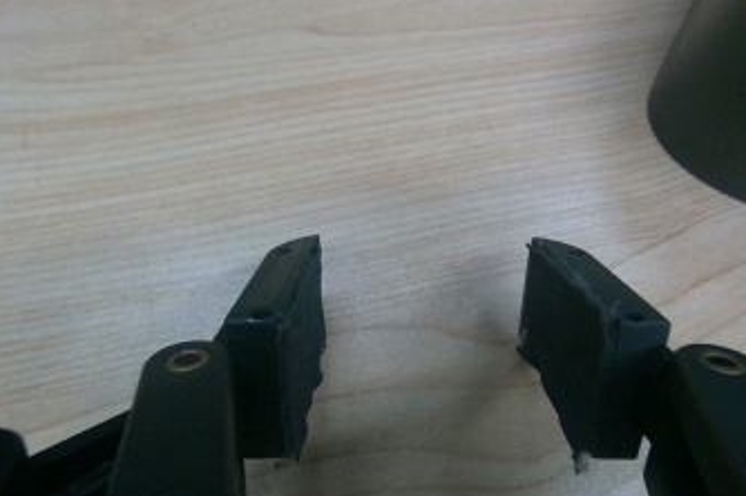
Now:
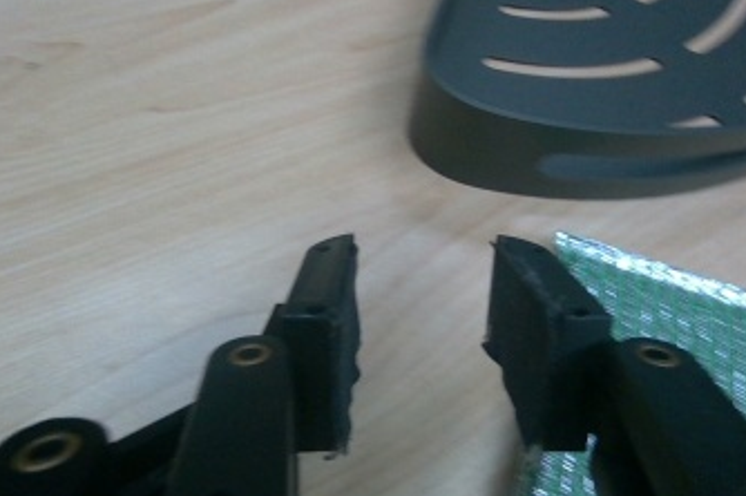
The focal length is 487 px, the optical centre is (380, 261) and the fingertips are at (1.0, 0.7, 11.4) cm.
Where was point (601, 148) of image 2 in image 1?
out of view
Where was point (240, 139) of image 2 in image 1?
[416, 82]
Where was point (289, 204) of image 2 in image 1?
[471, 176]
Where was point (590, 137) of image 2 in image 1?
out of view
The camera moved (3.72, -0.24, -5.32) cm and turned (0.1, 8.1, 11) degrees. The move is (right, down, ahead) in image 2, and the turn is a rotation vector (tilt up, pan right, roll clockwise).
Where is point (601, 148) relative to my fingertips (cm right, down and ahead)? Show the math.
Same point in image 1: out of view, so can't triangulate
Estimated depth ≈ 17.7 cm
Right of the camera = (x - centre x) · depth / focal length = (601 - 380) · 17.7 / 487 = 8.0 cm
Down from the camera = (y - centre y) · depth / focal length = (148 - 261) · 17.7 / 487 = -4.1 cm
From the fingertips = (right, down, depth) - fingertips = (8.0, -4.1, 17.7) - (1.0, 0.7, 11.4) = (7.0, -4.8, 6.3) cm
Between the fingers? no
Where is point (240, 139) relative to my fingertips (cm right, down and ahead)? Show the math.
Same point in image 1: (416, 82)
Lens distortion: small
Corrected for the turn = (416, 82) rotated by (-0.1, -8.1, -11) degrees = (313, 85)
Disparity in x = 313 - 240 = 73 px
Pixels from centre = 313 - 380 = -67 px
Depth = (focal length · move right - pixels from centre · move ahead) / disparity = (487 · 3.72 - (-67) · (-5.32)) / 73 = (1811.64 - 356.44) / 73 = 1455.2 / 73 = 19.9 cm
Right of the camera = (x - centre x) · depth / focal length = (240 - 380) · 19.9 / 487 = -5.7 cm
Down from the camera = (y - centre y) · depth / focal length = (139 - 261) · 19.9 / 487 = -5.0 cm
From the fingertips = (right, down, depth) - fingertips = (-5.7, -5.0, 19.9) - (1.0, 0.7, 11.4) = (-6.7, -5.7, 8.5) cm
Between the fingers? no
